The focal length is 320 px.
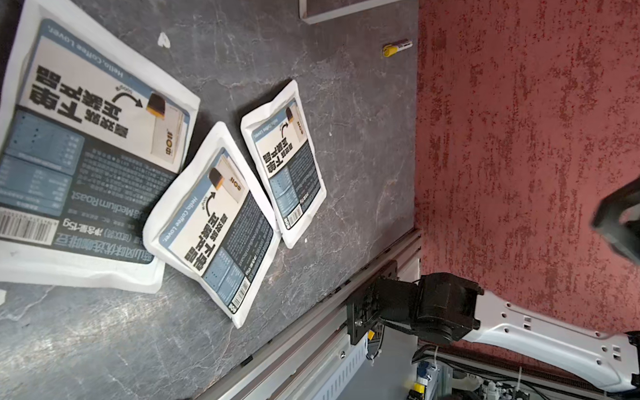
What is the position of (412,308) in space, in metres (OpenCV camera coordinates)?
(0.135, 0.150, 0.465)

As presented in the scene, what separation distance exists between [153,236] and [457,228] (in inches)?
27.90

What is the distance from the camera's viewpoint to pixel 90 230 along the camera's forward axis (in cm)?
16.2

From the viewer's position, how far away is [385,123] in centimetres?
55.9

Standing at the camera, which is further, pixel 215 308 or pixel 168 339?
pixel 215 308

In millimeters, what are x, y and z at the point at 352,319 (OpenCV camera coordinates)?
(45, 159, 446)

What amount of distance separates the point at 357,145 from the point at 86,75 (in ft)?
1.144

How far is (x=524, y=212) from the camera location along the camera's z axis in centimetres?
68.7

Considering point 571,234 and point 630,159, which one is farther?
point 571,234

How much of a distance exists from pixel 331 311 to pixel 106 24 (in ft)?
1.143

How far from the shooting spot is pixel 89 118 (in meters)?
0.161

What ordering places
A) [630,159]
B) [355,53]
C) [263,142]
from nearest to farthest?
[263,142], [355,53], [630,159]

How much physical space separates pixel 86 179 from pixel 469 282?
1.494 feet

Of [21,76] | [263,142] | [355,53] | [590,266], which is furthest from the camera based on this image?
[590,266]

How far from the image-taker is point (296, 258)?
34.0cm

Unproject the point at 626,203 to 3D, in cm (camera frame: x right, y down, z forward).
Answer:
(15.9, 0.2, 17.2)

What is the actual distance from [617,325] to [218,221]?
79.7 cm

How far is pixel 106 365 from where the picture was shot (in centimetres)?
17.8

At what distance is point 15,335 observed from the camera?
0.144m

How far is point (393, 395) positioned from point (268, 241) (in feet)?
1.764

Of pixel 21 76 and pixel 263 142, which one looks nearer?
pixel 21 76

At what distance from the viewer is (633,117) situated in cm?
59.1

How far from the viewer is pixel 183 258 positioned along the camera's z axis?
200mm
